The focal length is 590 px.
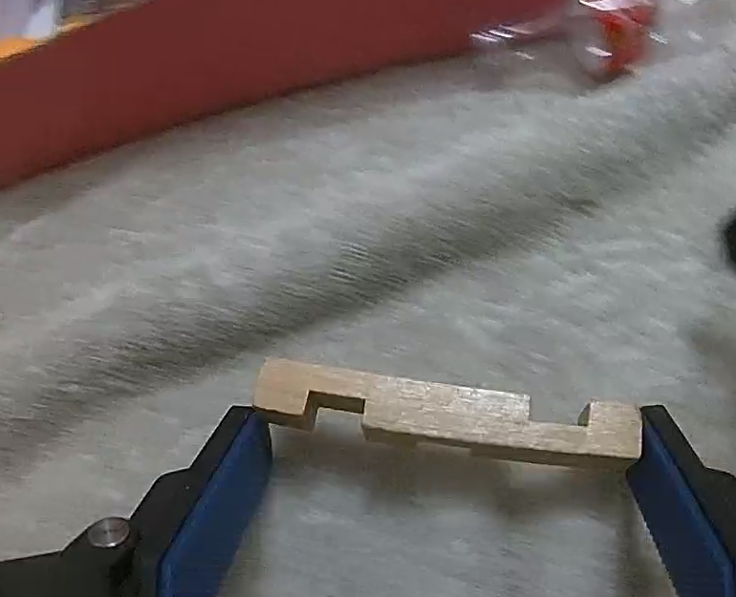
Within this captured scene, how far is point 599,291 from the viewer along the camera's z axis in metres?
0.14

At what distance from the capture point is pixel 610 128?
0.16 meters

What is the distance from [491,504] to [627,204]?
0.09 m

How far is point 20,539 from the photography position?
4.77 inches

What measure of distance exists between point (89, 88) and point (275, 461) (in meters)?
0.12

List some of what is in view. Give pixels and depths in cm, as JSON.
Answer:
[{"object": "notched wooden block", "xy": [446, 418], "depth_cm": 10.7}, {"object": "grey blanket", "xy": [336, 228], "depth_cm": 14.3}]

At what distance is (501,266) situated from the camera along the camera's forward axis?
0.15m

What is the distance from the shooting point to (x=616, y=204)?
0.510ft

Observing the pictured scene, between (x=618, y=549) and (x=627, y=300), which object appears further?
(x=627, y=300)

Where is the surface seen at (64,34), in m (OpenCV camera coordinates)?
(-0.091, -0.074, 0.142)

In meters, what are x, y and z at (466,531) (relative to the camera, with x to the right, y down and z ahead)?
(0.020, 0.050, 0.117)

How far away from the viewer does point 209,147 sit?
17.9 centimetres

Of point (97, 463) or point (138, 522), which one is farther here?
point (97, 463)

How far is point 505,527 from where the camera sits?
4.59 inches

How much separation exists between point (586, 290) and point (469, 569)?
0.250ft

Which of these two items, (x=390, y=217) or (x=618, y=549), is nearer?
(x=618, y=549)

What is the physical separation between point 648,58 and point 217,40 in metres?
0.15

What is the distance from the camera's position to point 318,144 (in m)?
0.18
